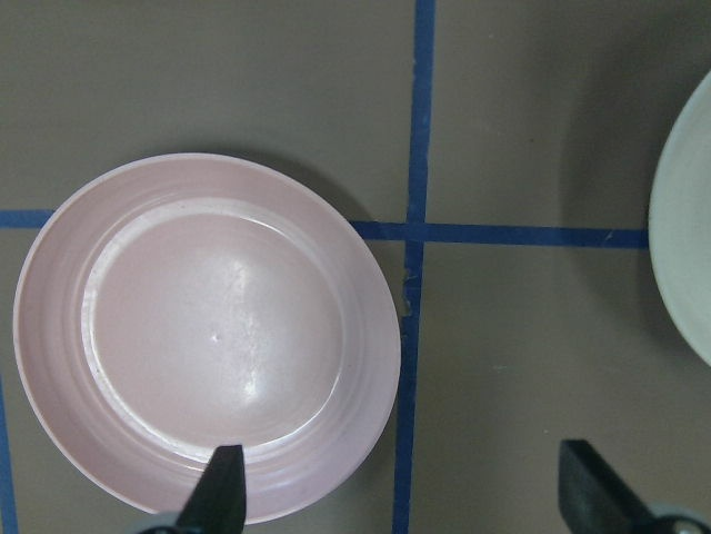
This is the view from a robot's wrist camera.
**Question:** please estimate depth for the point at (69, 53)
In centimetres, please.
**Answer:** The point at (69, 53) sits about 26.3 centimetres away.

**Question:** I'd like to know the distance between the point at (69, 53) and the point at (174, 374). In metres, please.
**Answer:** About 0.178 metres, straight-line.

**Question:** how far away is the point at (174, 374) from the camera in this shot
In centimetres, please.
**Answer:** The camera is 29.3 centimetres from the point at (174, 374).

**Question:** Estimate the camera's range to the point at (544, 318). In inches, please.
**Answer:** That's 11.0 inches.

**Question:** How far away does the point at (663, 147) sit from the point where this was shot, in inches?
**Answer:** Close to 10.2 inches.

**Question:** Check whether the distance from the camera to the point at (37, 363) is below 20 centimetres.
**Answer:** No

